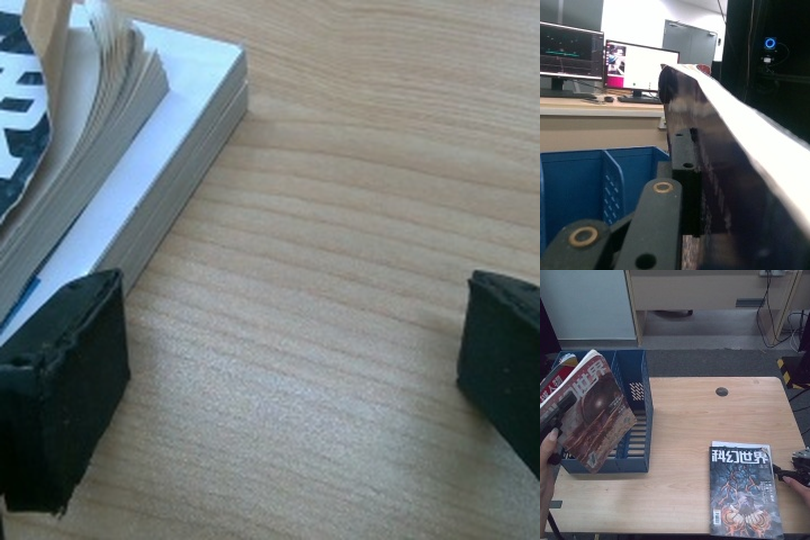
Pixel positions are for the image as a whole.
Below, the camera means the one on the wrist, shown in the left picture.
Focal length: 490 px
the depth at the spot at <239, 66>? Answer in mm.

around 123 mm

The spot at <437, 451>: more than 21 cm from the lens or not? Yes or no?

no

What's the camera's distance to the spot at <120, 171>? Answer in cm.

around 10.4 cm

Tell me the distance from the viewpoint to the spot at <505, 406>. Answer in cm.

around 7.8 cm

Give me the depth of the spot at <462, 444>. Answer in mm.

around 99 mm

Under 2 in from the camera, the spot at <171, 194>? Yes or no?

no

